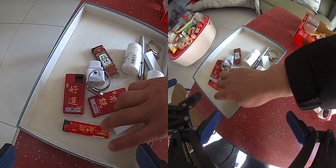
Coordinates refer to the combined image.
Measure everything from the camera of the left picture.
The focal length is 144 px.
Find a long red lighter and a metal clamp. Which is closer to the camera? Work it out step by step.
Long red lighter: at (85, 129), depth ≈ 23.1 cm
Metal clamp: at (154, 47), depth ≈ 27.2 cm
Depths: 23.1 < 27.2
Answer: long red lighter
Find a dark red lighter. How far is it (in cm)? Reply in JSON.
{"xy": [106, 61], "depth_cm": 25.1}
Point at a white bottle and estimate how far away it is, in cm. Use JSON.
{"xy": [131, 58], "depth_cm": 22.9}
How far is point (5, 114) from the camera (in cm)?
82.1
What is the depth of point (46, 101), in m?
0.252
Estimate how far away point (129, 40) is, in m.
0.274
